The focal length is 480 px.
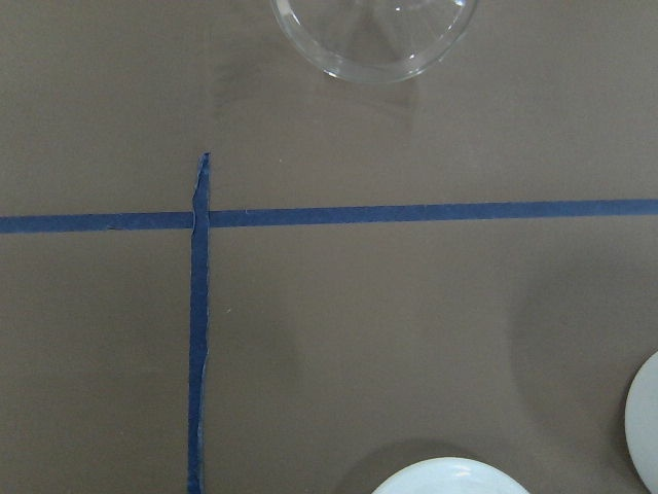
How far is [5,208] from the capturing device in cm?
25.9

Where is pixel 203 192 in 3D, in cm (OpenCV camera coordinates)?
(-7.1, -3.1, 26.7)

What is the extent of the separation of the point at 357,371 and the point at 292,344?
0.122 ft

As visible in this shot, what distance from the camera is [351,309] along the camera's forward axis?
0.853 ft

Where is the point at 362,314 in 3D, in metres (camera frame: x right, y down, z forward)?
(0.018, 0.036, 0.260)

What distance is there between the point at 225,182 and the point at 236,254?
42mm

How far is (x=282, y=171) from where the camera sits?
272 mm

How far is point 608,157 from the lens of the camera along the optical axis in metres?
0.287

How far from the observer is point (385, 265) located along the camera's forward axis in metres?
0.266

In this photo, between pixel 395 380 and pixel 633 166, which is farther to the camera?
pixel 633 166

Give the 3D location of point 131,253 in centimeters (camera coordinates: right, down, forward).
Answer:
(-10.7, 0.3, 25.9)

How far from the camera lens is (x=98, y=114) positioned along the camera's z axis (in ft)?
0.895

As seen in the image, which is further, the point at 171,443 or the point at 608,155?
the point at 608,155

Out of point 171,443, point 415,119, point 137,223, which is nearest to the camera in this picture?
point 171,443

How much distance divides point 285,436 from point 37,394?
12.8 cm

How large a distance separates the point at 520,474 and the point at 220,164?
0.763ft

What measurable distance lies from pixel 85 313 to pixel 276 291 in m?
0.100

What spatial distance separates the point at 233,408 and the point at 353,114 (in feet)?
0.581

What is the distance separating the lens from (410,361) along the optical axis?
25.6 cm

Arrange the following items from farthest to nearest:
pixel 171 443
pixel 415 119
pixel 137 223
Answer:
pixel 415 119 → pixel 137 223 → pixel 171 443

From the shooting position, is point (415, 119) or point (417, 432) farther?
point (415, 119)

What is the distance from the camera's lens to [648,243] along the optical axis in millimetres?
278

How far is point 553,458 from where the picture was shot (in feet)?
0.823
